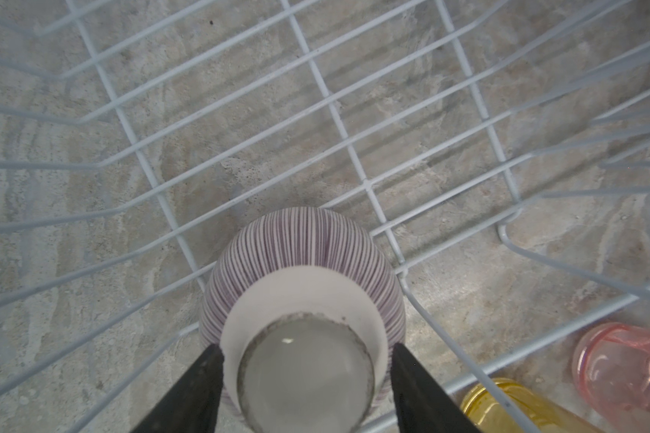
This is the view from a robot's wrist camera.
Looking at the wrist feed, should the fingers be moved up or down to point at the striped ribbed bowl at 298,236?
up
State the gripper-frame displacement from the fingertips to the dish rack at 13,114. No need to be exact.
0.19 m to the left; 0.07 m up; 0.12 m forward
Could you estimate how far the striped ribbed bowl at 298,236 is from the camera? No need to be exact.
~0.11 m
